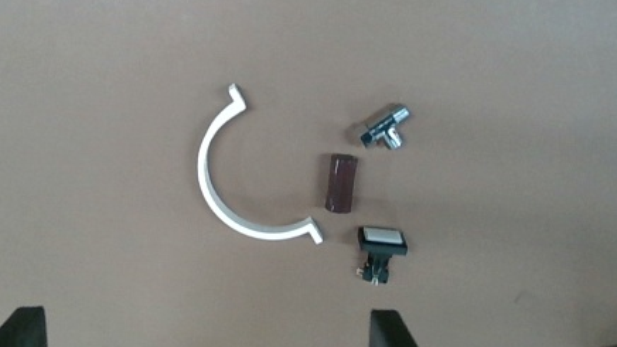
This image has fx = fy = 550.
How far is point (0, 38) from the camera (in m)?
0.611
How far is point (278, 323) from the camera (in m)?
0.660
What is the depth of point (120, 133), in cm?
62.4
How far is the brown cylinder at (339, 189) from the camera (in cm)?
60.7
